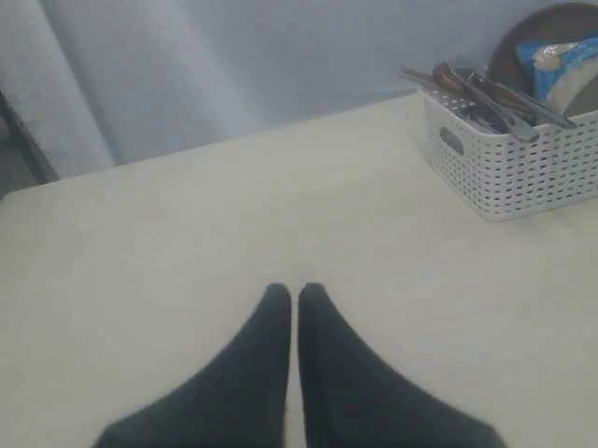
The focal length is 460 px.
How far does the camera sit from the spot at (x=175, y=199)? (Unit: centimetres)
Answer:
59.2 centimetres
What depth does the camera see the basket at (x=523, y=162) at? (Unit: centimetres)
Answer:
39.0 centimetres
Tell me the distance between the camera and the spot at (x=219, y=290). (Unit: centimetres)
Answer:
41.9 centimetres
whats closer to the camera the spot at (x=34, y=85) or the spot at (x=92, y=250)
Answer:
the spot at (x=92, y=250)
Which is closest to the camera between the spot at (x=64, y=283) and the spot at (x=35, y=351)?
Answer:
the spot at (x=35, y=351)
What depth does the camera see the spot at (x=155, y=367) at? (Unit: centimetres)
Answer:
35.8 centimetres
